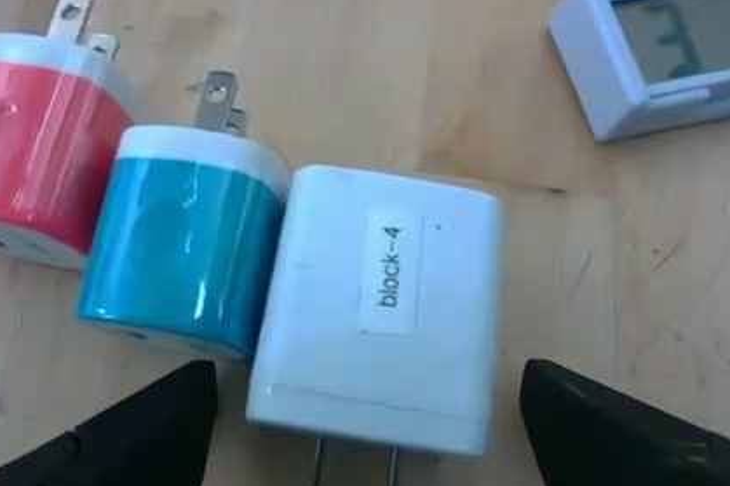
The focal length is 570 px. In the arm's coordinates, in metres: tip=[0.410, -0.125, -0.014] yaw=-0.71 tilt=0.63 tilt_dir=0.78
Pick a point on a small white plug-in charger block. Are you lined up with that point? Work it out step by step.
Small white plug-in charger block: at (375, 363)
Spot straight below the gripper: (372, 382)
Gap right in the image ≈ -0.003 m
Gap up in the image ≈ 0.000 m
Image right, in the arm's axes = (cos(yaw), sin(yaw)) = (cos(-0.71), sin(-0.71)) = (0.758, -0.652)
Image up, in the arm's axes = (-sin(yaw), cos(yaw)) = (0.652, 0.758)
Move = gap right * image right + gap up * image up = -0.003 * (0.758, -0.652) + 0.000 * (0.652, 0.758) = (-0.002, 0.002) m
New position = tip + move = (0.410, -0.125) + (-0.002, 0.002) = (0.408, -0.123) m
Length of the move = sqrt((-0.002)^2 + 0.002^2) = 0.003 m
Lined up (within 0.02 m)? 0.003 < 0.02, so yes
